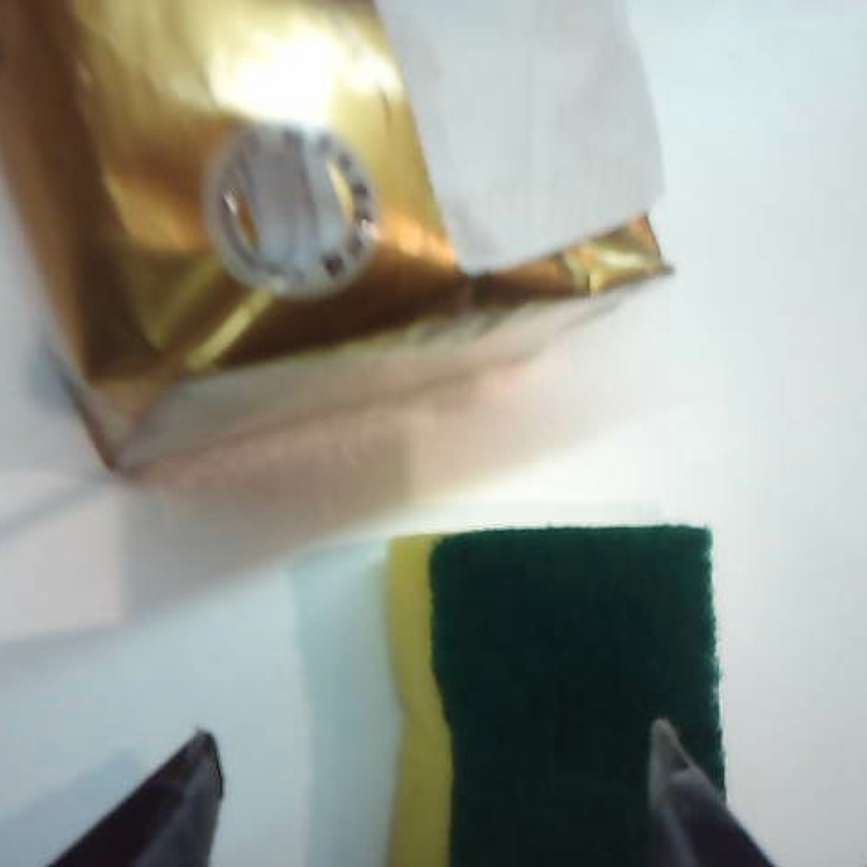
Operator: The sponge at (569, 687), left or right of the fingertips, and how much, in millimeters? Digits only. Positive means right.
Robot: 20
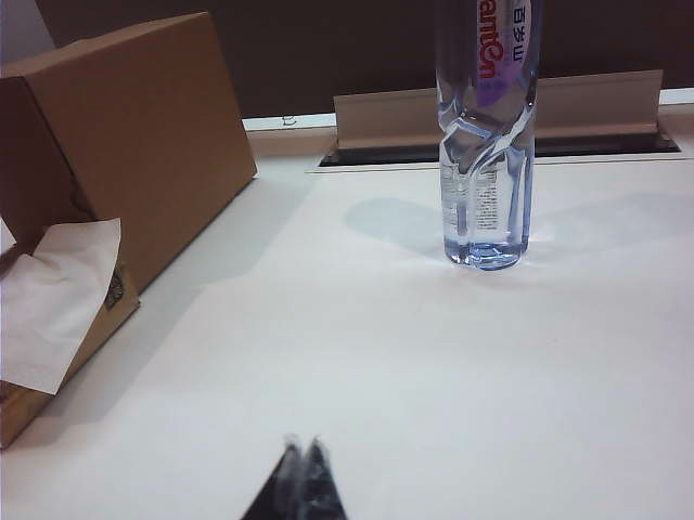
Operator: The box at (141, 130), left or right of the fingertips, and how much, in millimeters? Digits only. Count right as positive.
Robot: -163
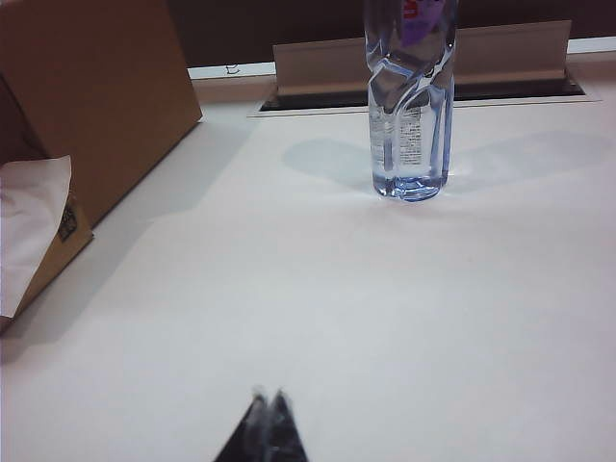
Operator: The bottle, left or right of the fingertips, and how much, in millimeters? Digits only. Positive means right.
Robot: 71
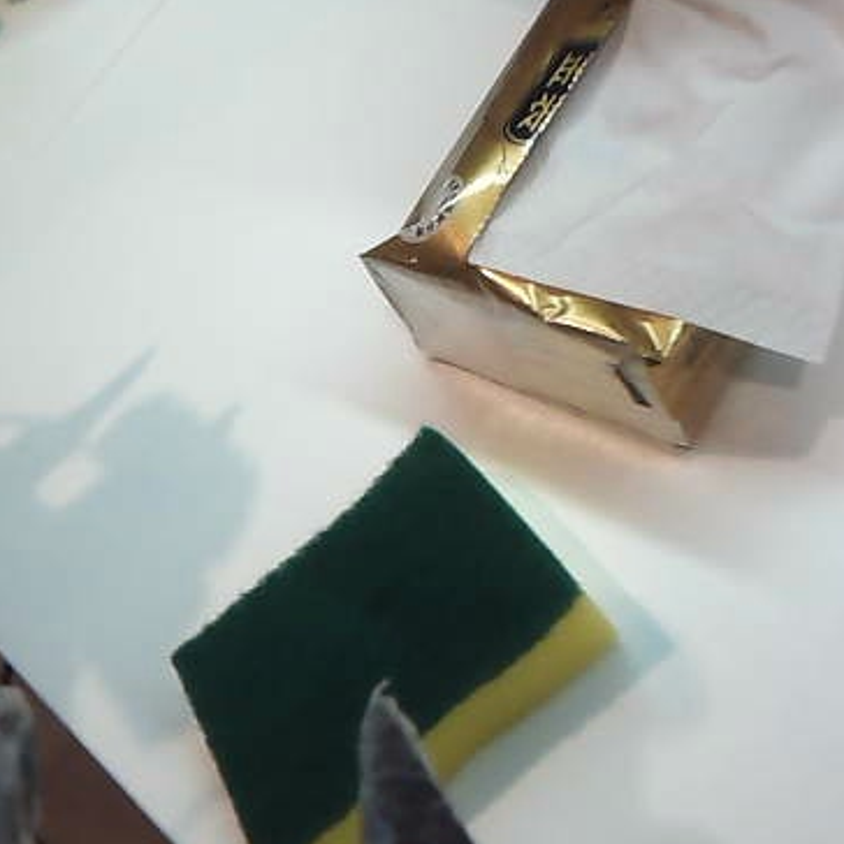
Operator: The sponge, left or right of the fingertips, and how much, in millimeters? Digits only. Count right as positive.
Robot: 27
